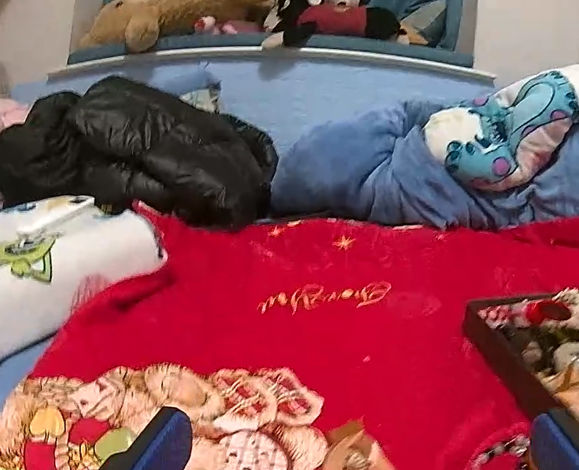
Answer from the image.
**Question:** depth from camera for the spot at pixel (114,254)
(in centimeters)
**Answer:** 49.5 centimeters

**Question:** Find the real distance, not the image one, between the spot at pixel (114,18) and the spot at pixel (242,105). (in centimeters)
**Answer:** 62.4 centimeters

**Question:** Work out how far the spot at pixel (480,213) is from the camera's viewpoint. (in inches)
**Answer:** 30.9 inches

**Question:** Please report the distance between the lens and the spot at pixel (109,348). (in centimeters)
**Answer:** 37.9 centimeters

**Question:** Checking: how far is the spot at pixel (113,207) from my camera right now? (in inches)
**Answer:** 28.6 inches

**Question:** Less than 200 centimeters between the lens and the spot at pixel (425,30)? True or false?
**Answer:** True

